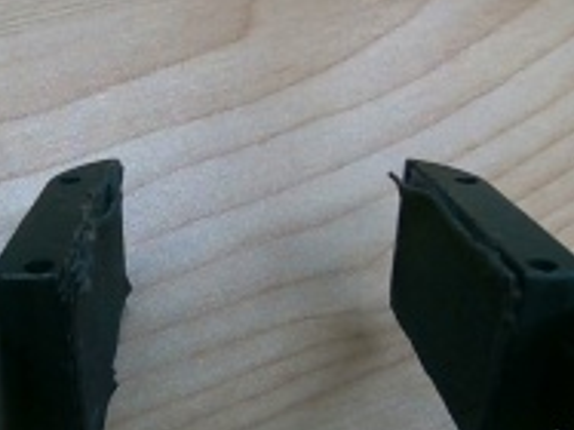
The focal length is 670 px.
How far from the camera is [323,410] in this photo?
10.4cm

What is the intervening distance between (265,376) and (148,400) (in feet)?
0.061

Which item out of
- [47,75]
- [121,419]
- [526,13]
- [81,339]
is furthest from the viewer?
[526,13]

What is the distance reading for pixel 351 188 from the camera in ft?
0.411

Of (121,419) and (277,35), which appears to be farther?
(277,35)

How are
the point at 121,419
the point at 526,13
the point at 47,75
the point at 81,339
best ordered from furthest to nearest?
the point at 526,13
the point at 47,75
the point at 121,419
the point at 81,339

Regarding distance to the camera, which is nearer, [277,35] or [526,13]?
[277,35]

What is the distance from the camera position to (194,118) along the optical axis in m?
0.124

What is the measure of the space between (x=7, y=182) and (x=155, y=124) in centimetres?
2.8

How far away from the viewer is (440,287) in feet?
0.292

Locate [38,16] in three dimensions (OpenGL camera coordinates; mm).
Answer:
(-48, 39, -126)

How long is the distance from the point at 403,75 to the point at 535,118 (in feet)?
0.097

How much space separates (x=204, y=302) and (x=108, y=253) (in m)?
0.025

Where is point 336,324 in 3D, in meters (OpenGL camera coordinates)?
(0.008, -0.018, -0.111)

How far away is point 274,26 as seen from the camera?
0.140 m

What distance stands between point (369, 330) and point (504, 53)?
77 mm

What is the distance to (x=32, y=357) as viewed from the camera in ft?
0.233

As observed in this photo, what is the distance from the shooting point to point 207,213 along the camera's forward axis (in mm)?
115

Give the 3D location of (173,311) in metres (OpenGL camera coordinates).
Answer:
(-0.018, -0.015, -0.105)

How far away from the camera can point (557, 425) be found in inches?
3.08

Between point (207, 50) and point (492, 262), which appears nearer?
point (492, 262)

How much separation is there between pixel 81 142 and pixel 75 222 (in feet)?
0.130

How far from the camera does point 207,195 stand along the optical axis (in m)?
0.117
